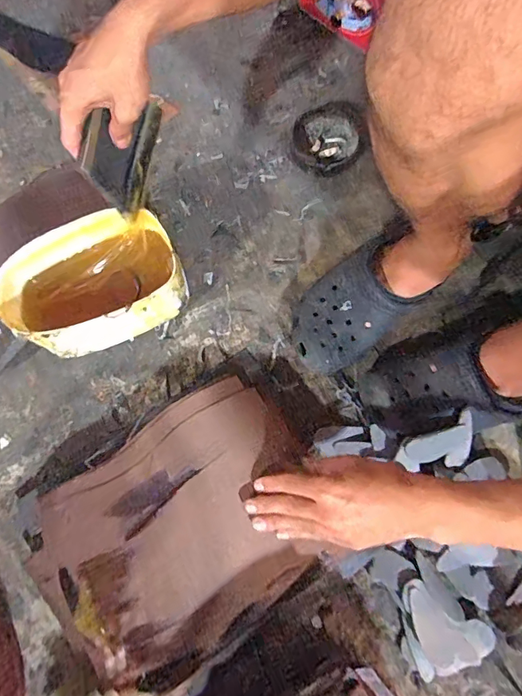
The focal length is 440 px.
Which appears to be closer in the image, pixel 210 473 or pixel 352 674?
pixel 352 674

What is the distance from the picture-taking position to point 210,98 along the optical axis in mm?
646

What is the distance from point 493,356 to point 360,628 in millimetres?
328

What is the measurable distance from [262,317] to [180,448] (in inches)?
7.85

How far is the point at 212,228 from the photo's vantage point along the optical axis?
61.2 cm

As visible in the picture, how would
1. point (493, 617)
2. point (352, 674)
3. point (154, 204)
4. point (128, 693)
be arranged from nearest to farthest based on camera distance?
1. point (352, 674)
2. point (128, 693)
3. point (493, 617)
4. point (154, 204)

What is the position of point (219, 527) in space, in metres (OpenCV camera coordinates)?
(-0.047, 0.184, 0.498)

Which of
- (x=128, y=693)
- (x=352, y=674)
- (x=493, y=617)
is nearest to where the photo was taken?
(x=352, y=674)

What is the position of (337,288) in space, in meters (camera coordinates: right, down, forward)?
(0.097, -0.080, 0.568)

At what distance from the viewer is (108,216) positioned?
480mm

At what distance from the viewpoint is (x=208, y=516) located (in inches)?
19.70

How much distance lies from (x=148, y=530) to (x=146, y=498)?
0.03 metres

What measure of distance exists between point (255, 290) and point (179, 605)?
0.36m

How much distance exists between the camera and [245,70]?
0.65 meters

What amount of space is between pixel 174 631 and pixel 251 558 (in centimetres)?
10.2

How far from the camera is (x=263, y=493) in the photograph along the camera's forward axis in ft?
1.61

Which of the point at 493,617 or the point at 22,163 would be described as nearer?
the point at 493,617

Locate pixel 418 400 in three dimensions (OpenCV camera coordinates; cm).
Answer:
(17.7, 5.5, 53.2)

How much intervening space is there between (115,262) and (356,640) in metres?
0.50

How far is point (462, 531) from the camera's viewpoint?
0.41 m

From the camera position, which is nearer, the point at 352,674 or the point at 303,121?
the point at 352,674

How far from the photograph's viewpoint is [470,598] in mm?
540

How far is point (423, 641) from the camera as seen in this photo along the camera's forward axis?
0.53 meters
